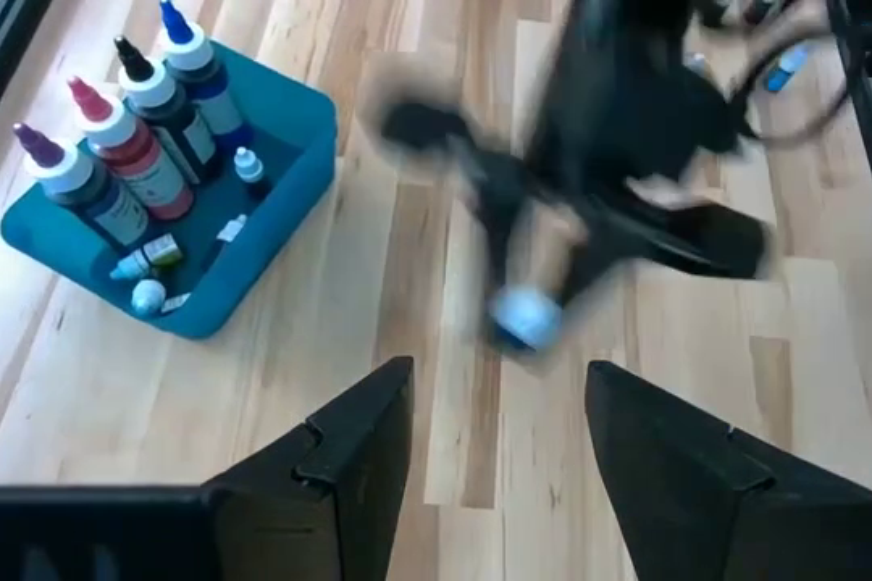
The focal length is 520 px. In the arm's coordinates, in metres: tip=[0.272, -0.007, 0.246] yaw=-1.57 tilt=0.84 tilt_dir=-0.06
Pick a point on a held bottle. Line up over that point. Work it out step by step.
Held bottle: at (522, 317)
Where the gripper would land: (453, 510)
Offset right in the picture: about 0.028 m
Offset up in the picture: about 0.079 m
Picture right, in the arm's axes = (cos(yaw), sin(yaw)) = (cos(-1.57), sin(-1.57)) = (0.001, -1.000)
Picture up, in the arm's axes = (-sin(yaw), cos(yaw)) = (1.000, 0.001)
Move = offset right * picture right + offset up * picture up = 0.028 * (0.001, -1.000) + 0.079 * (1.000, 0.001) = (0.079, -0.028) m
New position = tip + move = (0.272, -0.007) + (0.079, -0.028) = (0.351, -0.035) m
Distance to move = sqrt(0.079^2 + (-0.028)^2) = 0.084 m
Lined up before moving (within 0.02 m)? 0.084 >= 0.02, so no
